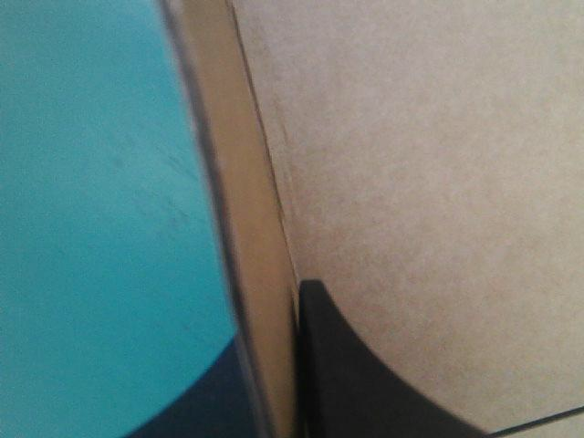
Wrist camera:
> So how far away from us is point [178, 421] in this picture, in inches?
2.5in
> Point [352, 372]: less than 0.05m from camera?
No
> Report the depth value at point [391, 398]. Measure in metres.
0.067m
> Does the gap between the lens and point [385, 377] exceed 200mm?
No
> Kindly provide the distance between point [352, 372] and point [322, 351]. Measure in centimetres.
0.9cm
